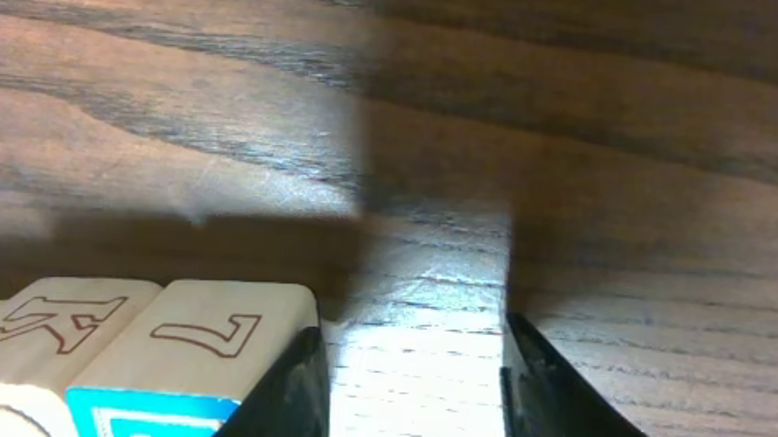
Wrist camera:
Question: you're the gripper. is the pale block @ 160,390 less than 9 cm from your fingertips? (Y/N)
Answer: Y

